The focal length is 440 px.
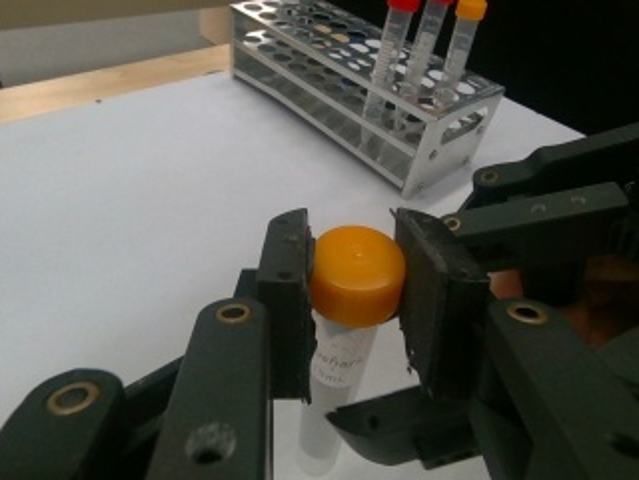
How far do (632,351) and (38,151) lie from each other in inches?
14.91

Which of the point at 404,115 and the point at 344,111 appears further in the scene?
the point at 344,111

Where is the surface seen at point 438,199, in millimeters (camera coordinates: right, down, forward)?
(97, -34, 358)

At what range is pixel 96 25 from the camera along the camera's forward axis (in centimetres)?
211.9

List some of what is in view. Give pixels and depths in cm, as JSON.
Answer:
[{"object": "orange-capped tube", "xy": [358, 273], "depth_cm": 9.7}]

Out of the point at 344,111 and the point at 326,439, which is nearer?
the point at 326,439

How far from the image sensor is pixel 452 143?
345 mm

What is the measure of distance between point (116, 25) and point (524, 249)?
2542 mm

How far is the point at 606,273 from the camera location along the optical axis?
13.9 centimetres

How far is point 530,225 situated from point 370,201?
232 mm

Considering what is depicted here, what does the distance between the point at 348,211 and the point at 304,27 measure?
7.44 inches

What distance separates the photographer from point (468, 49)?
0.345 metres

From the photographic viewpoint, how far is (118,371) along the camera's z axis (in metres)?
0.215

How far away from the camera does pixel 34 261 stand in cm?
25.5

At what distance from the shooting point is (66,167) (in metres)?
0.319

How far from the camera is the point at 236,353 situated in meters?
0.062

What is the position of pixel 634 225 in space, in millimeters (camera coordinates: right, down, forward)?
(83, -4, 116)

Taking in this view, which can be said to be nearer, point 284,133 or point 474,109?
point 474,109
